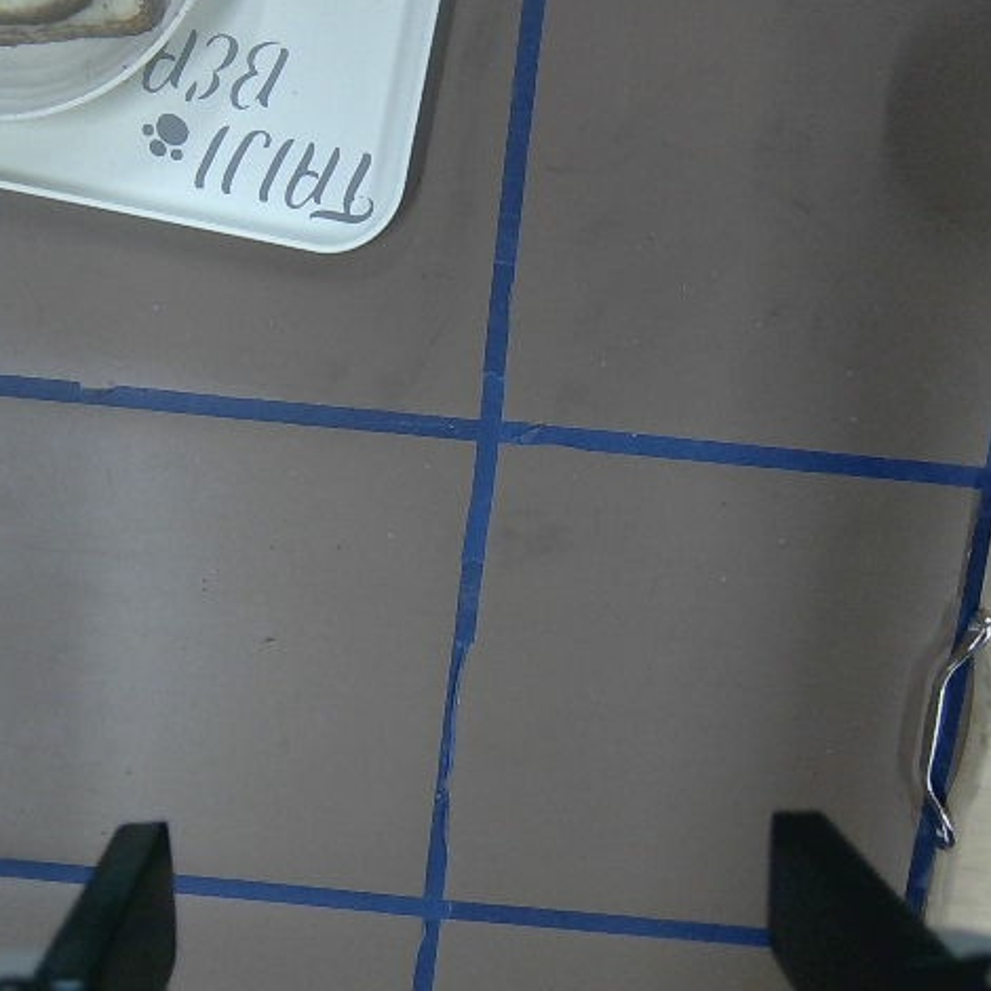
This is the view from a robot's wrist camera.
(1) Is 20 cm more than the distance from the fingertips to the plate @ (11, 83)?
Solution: No
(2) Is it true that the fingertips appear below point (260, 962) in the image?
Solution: No
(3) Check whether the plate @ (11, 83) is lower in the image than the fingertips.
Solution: No
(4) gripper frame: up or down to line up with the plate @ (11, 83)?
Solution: Up
